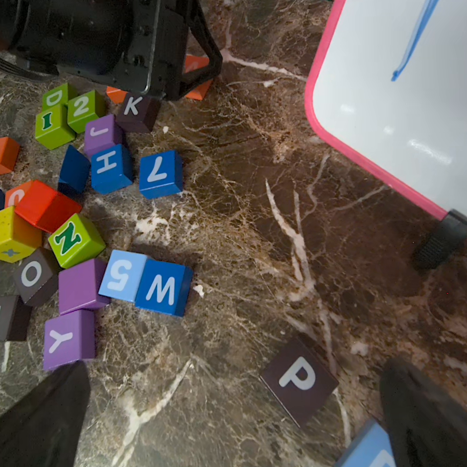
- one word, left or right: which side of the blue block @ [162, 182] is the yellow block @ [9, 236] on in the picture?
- Left.
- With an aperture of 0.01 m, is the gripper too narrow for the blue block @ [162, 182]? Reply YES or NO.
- YES.
